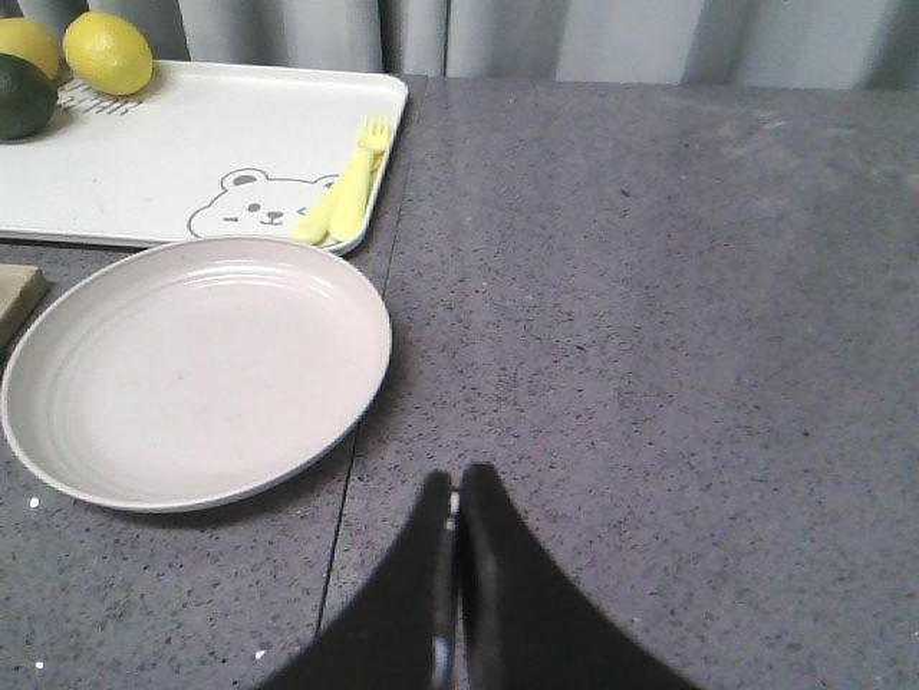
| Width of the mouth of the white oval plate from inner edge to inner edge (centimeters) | 19.7 |
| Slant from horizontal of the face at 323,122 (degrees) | 0 |
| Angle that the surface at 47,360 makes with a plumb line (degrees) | 50 |
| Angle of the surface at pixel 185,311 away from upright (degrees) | 84 |
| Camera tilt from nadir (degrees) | 45 |
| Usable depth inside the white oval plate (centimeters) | 2.6 |
